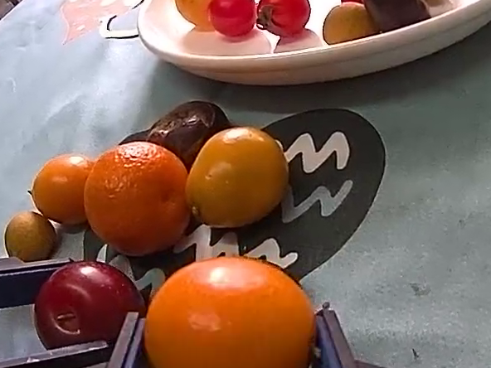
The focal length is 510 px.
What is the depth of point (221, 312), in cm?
10.5
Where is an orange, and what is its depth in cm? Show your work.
Location: (230, 335)
Opposite edges: (143, 335), (314, 335)
Span in the image = 314 - 143 = 171 px
Physical span: about 3.8 cm
Distance = focal length * physical span / span in the image = 510 * 3.8 / 171 = 11.3 cm
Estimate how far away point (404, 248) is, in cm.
16.7
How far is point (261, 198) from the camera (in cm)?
18.9
